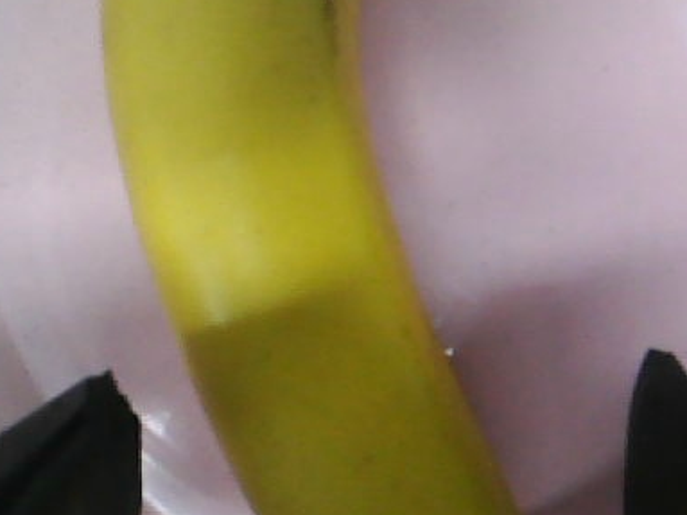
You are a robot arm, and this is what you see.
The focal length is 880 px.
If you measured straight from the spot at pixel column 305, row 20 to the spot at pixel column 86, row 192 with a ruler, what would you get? Around 2.4 inches, point to point.
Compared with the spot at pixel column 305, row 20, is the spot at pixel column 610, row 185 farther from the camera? Yep
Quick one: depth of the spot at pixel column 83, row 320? Depth: 6.5 inches.
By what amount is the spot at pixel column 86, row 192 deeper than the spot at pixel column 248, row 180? My estimate is 1.6 inches.
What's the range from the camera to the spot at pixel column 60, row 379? It's about 6.5 inches away.
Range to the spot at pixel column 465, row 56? It's 6.6 inches away.
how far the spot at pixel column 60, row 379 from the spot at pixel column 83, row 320 Roughly 0.4 inches.
